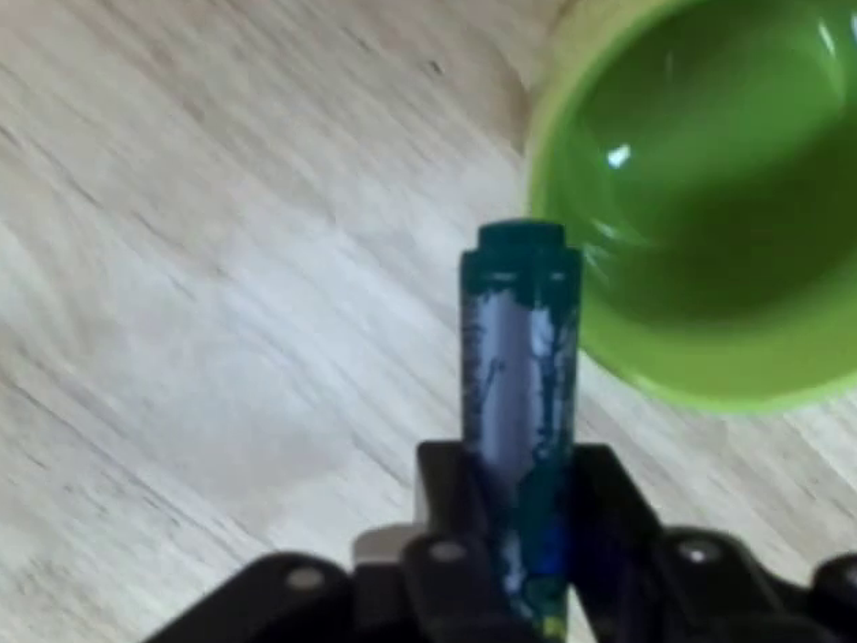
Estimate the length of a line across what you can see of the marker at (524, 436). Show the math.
True span ≈ 1.8 cm
Edge pixels: (462, 434), (574, 438)
Span in the image = √((574 − 462)² + (438 − 434)²) = 112 px
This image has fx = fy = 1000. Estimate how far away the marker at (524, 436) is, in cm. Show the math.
Distance from the camera = focal length × true span / span in the image = 1000 × 1.8 / 112 = 16.1 cm
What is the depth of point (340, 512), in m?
0.34
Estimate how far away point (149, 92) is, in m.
0.29
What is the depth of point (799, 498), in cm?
30.9
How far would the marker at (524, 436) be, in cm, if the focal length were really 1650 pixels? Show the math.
Distance from the camera = focal length × true span / span in the image = 1650 × 1.8 / 112 = 26.5 cm
